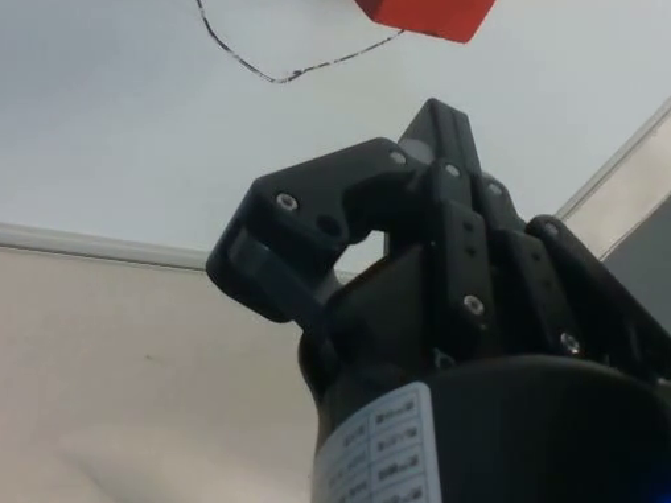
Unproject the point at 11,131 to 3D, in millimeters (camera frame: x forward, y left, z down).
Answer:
(329, 131, -49)

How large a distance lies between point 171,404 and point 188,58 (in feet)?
0.921

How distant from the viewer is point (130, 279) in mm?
432

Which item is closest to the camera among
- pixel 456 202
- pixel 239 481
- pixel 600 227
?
pixel 456 202

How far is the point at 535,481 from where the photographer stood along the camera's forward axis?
0.341 feet

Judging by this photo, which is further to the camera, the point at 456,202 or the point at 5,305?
the point at 5,305

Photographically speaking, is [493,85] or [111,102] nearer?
[111,102]

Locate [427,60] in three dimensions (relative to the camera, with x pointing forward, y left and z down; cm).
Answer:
(39.5, -4.5, -9.4)

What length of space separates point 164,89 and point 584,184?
0.322 metres

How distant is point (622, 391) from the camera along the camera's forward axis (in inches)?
4.77

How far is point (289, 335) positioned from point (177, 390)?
8.2 centimetres

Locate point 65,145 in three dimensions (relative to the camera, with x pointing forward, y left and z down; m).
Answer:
(0.345, 0.115, -0.045)

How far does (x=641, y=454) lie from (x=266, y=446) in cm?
56.2

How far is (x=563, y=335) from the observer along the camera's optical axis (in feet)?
0.472

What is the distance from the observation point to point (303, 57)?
1.182 ft

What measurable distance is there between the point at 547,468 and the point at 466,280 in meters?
0.050

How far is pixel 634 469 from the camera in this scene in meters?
0.110

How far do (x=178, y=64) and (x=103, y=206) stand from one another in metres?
0.085

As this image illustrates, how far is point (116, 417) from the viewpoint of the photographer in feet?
1.726

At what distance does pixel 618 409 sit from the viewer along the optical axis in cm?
11.7

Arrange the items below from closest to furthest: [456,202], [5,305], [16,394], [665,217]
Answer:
[456,202]
[5,305]
[16,394]
[665,217]

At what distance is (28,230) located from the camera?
0.372 m
